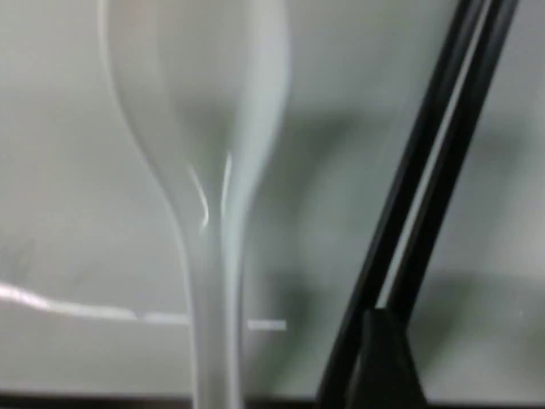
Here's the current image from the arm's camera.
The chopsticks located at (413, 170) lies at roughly 5.7 in from the camera.
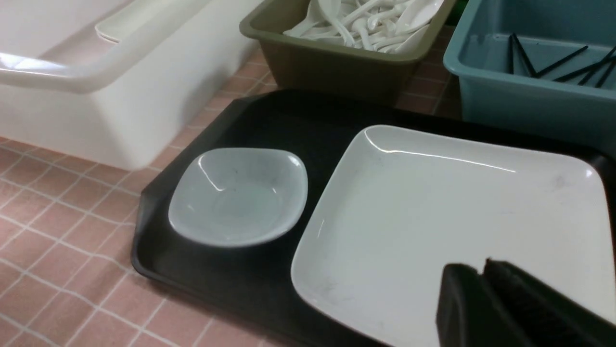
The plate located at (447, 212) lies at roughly 16.3 in from the camera.
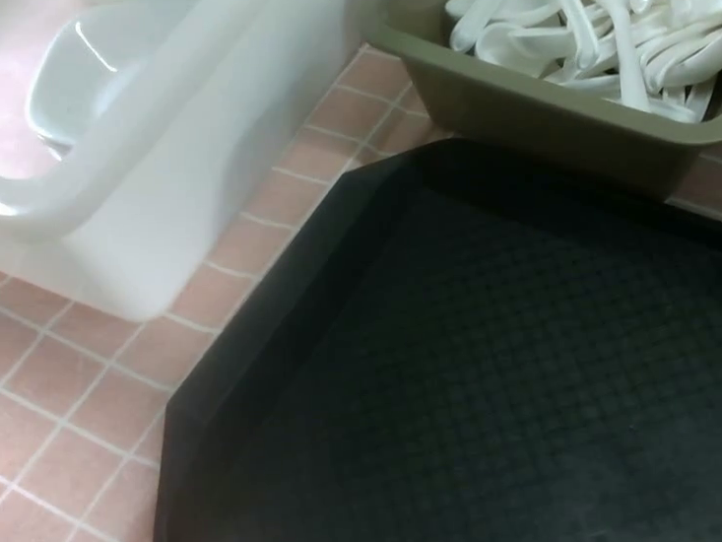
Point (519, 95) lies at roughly 18.0 in from the camera.
